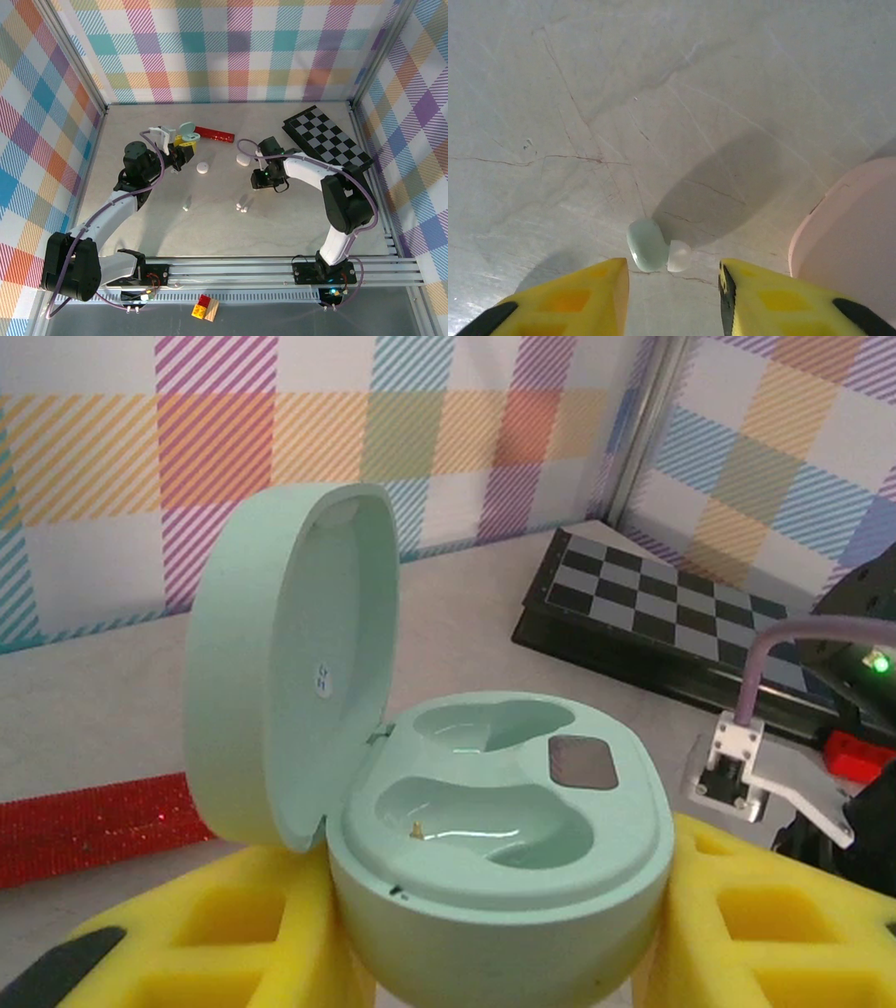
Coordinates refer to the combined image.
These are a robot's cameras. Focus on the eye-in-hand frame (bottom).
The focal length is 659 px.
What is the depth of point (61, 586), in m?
0.465
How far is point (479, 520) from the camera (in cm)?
75.8
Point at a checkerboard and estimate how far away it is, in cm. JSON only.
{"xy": [674, 625], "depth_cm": 60.5}
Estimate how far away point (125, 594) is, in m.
0.502
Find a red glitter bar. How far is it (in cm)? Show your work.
Location: (89, 823)
Endpoints: (78, 791), (92, 867)
Apparent size = √((92 − 78)² + (867 − 791)²) = 77 px
True size ≈ 3.7 cm
Distance from the camera = focal length × true size / apparent size = 659 × 3.7 / 77 = 31.7 cm
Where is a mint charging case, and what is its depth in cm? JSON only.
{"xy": [498, 833], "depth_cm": 7.4}
